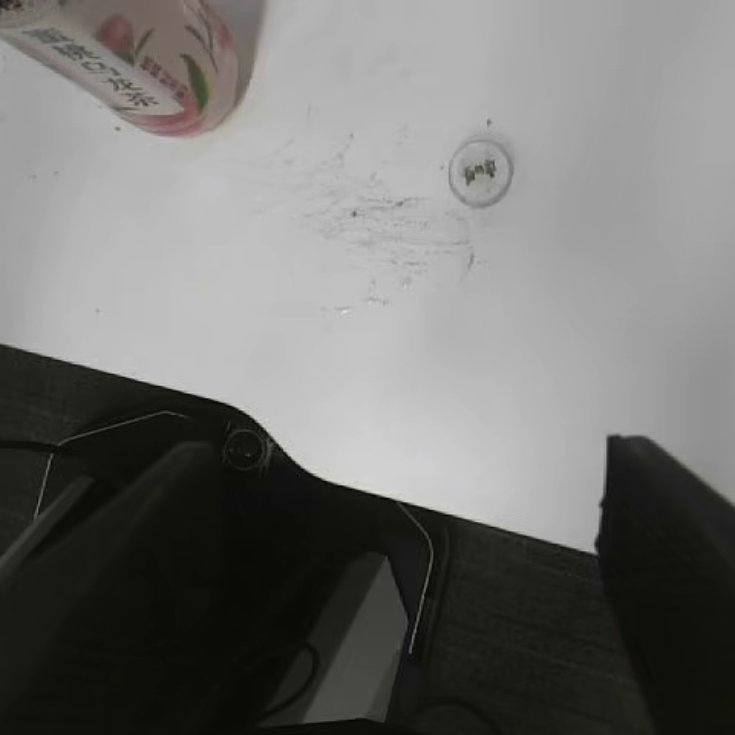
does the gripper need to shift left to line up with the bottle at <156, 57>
Yes.
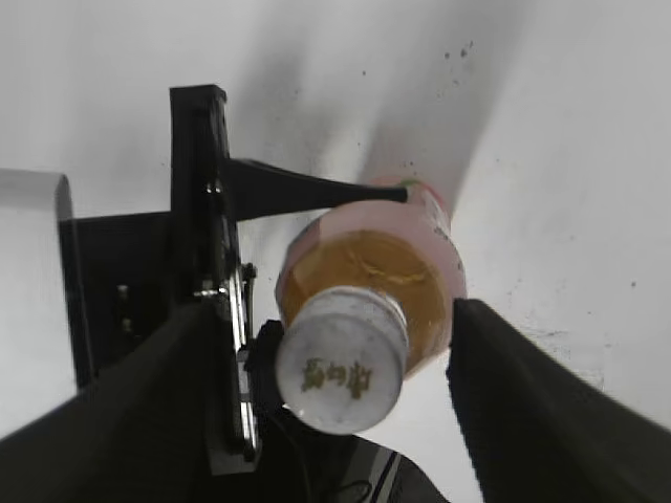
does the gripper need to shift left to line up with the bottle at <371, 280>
No.
